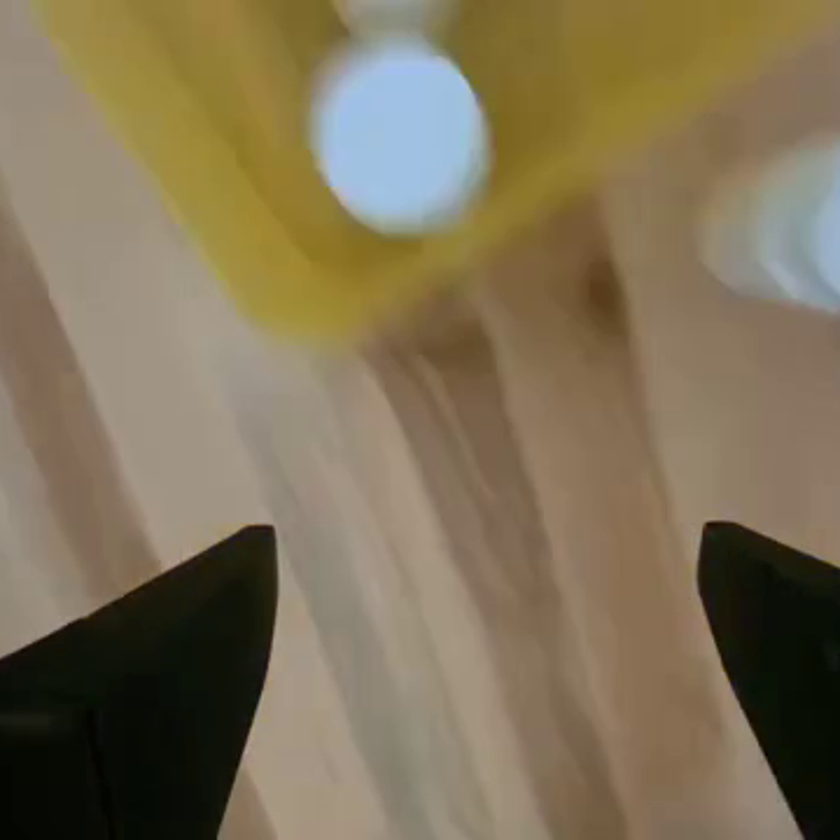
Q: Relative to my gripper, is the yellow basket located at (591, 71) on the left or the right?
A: Right
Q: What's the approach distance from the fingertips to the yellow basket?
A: About 14.7 centimeters
